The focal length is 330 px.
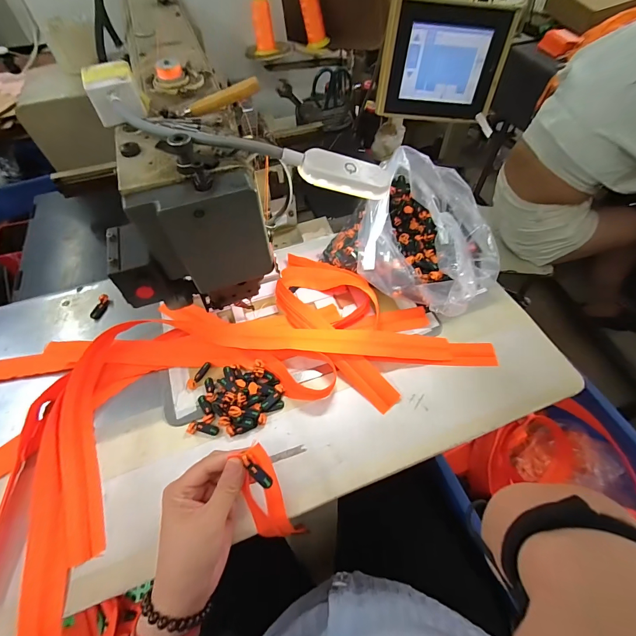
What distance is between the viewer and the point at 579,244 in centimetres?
86.9

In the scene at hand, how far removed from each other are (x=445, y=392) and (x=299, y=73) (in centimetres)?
93.9

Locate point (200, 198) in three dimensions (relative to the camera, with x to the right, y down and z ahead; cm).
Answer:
(-9.2, -9.4, 25.6)

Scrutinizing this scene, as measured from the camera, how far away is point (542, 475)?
62.2 centimetres

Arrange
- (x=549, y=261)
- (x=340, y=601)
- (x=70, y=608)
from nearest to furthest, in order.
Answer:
1. (x=70, y=608)
2. (x=340, y=601)
3. (x=549, y=261)

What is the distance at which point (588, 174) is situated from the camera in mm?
733

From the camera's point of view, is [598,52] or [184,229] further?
[598,52]

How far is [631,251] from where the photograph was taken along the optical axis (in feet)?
3.060

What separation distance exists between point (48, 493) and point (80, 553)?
69 millimetres

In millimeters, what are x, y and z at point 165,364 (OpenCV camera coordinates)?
(-202, 62, 430)

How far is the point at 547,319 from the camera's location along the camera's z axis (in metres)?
1.351

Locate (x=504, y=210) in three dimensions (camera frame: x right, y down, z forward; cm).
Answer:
(53.3, -30.8, 93.1)

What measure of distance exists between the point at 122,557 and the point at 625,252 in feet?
4.375

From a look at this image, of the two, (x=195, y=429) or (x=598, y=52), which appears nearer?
(x=195, y=429)

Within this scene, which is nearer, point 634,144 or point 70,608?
point 70,608

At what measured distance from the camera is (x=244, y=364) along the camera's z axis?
0.419m

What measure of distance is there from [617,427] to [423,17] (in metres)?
0.730

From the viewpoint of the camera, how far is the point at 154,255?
29.3cm

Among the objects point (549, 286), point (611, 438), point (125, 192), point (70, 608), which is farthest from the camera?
point (549, 286)

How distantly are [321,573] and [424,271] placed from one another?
531 millimetres

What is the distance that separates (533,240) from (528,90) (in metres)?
0.683

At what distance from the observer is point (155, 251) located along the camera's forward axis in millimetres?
288

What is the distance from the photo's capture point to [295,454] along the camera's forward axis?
0.366 m
